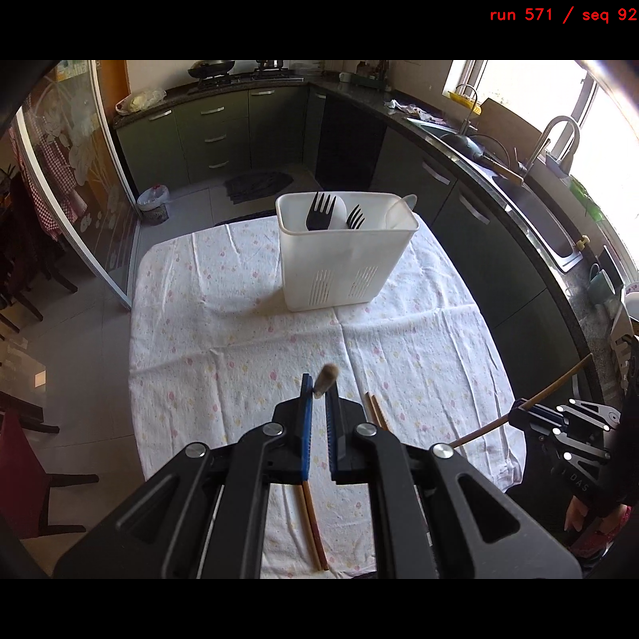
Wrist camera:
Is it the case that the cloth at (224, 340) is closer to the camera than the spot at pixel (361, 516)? No.
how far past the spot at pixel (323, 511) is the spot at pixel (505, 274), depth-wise Around 29.1 cm.
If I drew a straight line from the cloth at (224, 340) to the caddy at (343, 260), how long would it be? Around 19.2 cm.
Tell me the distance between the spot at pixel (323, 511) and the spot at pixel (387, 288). Around 34.2 cm.
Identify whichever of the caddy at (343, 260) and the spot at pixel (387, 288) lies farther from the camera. The spot at pixel (387, 288).
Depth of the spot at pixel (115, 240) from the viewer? Around 95.8 cm.
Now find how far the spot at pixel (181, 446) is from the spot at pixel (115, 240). Around 132.9 cm.
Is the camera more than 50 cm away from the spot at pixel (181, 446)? No.
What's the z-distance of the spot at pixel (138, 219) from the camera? Around 131.3 cm.
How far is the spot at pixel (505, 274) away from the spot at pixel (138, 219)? Around 206.1 cm.
